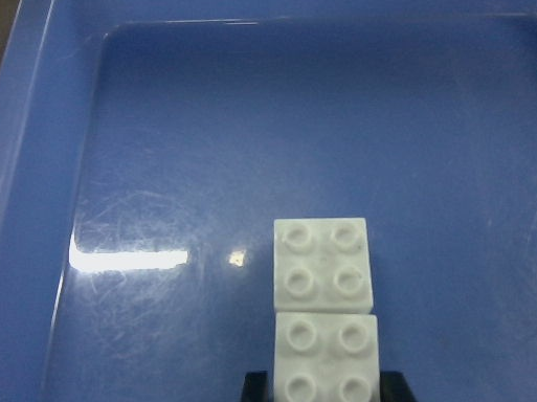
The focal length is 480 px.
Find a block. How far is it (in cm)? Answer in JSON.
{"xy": [325, 362], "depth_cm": 14.8}
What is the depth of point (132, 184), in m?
0.199
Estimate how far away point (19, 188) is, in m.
0.170
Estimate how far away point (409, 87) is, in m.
0.220
